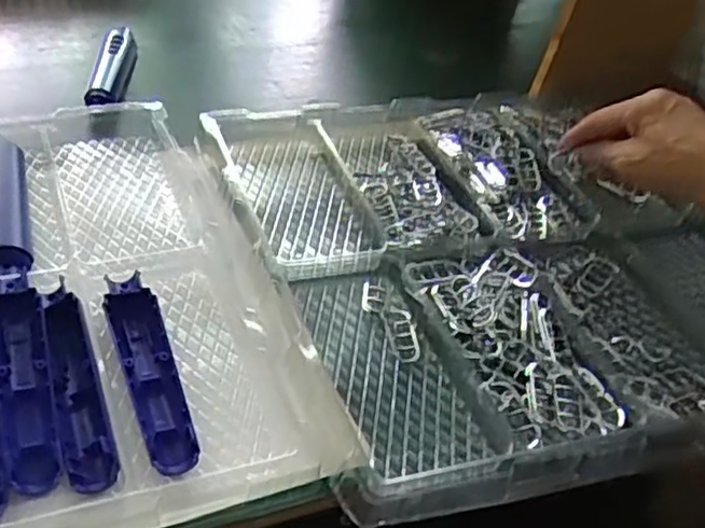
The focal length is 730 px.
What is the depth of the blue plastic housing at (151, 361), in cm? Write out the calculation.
Endpoints: (123, 281), (181, 475)
True span ≈ 13.9 cm
Span in the image = √((181 − 123)² + (475 − 281)²) = 202 px
Distance = focal length × true span / span in the image = 730 × 13.9 / 202 = 50.2 cm
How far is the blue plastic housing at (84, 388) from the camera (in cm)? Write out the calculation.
Endpoints: (52, 293), (98, 493)
True span ≈ 13.7 cm
Span in the image = √((98 − 52)² + (493 − 293)²) = 205 px
Distance = focal length × true span / span in the image = 730 × 13.7 / 205 = 48.8 cm
